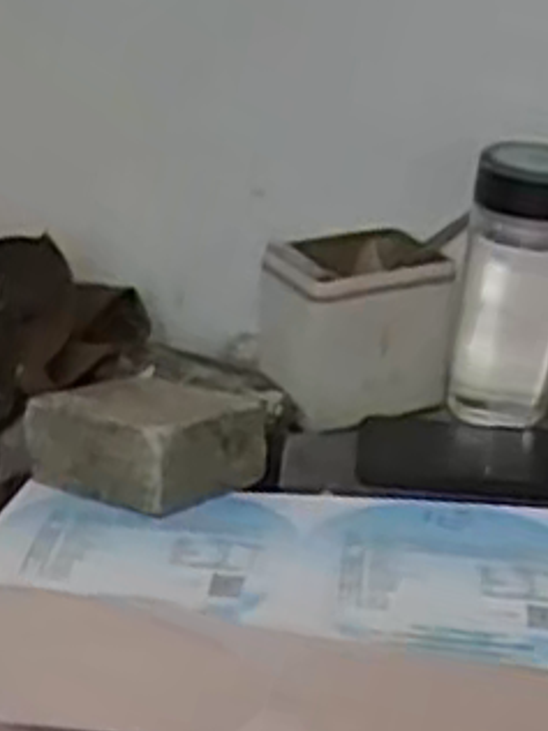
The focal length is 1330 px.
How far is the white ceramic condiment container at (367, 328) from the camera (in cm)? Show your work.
Edges: (347, 231), (347, 427)
Actual span ≈ 13.7 cm
Apparent span = 427 - 231 = 196 px
Distance from the camera = focal length * actual span / apparent span = 1330 * 13.7 / 196 = 93.0 cm
